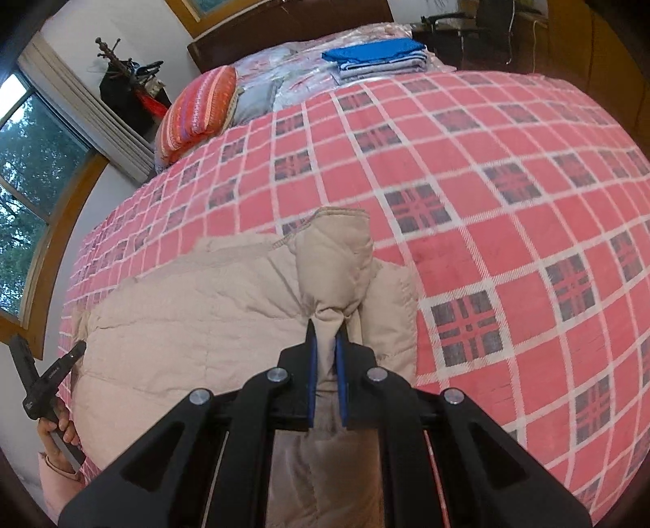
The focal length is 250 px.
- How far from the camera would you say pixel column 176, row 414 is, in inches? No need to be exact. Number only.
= 2
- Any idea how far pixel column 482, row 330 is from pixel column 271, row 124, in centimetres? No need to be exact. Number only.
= 35
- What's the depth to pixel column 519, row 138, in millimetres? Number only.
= 171
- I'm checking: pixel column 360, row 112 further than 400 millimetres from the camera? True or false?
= false
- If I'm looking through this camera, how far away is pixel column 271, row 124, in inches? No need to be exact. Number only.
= 12
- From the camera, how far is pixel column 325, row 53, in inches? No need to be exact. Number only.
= 37
